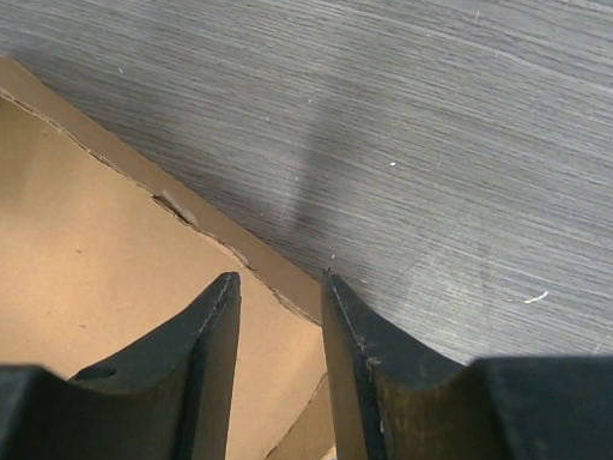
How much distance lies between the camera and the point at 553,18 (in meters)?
0.224

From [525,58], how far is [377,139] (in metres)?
0.079

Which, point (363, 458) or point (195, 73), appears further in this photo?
point (195, 73)

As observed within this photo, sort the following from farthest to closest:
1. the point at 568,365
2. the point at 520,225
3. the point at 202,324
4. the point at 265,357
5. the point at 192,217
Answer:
the point at 265,357 → the point at 520,225 → the point at 192,217 → the point at 202,324 → the point at 568,365

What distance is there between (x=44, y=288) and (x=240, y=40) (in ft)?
0.605

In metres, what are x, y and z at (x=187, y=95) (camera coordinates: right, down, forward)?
(-0.064, -0.072, 0.247)

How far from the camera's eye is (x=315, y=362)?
266 millimetres

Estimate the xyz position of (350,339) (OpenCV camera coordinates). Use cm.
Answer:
(0.8, 2.1, 9.1)

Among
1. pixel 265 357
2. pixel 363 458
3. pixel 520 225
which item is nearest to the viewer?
pixel 363 458

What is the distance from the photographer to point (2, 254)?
0.273 m

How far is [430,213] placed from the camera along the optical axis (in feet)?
0.808

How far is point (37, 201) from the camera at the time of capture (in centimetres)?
26.4

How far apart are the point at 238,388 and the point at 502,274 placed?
159mm

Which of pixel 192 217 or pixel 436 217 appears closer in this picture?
pixel 192 217

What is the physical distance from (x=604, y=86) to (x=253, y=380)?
0.773ft

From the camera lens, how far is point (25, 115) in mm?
256

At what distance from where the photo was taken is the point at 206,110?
0.248 meters

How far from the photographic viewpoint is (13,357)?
0.941 ft

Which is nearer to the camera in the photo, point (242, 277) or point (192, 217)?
point (192, 217)

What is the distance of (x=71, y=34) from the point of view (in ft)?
0.812

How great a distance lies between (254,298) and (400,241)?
86mm

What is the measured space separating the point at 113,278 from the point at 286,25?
0.557 ft

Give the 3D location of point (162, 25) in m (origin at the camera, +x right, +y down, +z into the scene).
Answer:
(-0.076, -0.108, 0.242)
